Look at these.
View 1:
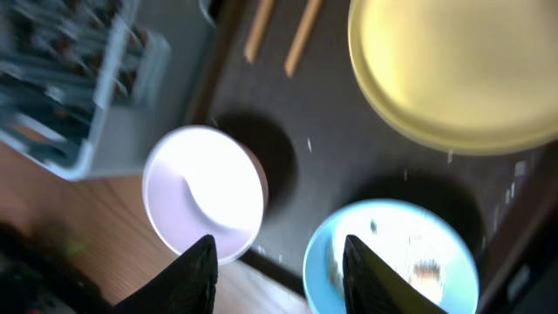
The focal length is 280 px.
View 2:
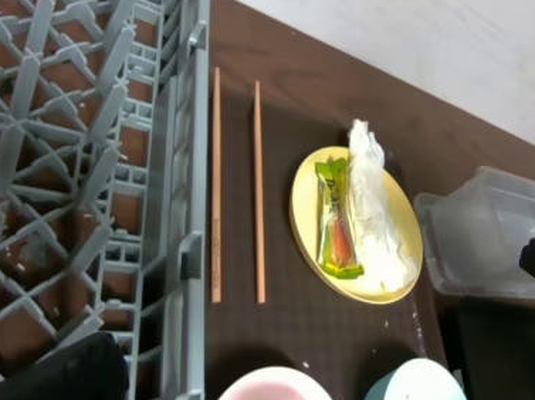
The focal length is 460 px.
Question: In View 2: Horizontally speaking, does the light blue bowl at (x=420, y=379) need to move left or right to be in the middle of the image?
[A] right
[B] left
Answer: B

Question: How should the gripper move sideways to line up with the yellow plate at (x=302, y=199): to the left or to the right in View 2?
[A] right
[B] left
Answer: B

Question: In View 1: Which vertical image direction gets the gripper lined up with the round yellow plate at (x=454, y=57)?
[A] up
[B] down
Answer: A

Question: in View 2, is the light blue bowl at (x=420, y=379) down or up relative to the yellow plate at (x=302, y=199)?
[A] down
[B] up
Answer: A

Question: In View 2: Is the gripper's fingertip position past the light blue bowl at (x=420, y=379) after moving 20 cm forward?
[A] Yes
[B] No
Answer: B

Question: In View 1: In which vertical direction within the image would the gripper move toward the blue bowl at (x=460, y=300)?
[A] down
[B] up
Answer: A

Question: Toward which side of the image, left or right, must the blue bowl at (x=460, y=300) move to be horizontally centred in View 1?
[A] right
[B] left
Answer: B

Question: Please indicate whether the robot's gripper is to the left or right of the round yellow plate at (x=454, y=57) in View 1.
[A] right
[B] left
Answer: B

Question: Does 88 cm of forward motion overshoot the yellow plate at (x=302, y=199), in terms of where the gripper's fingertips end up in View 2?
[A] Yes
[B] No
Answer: A

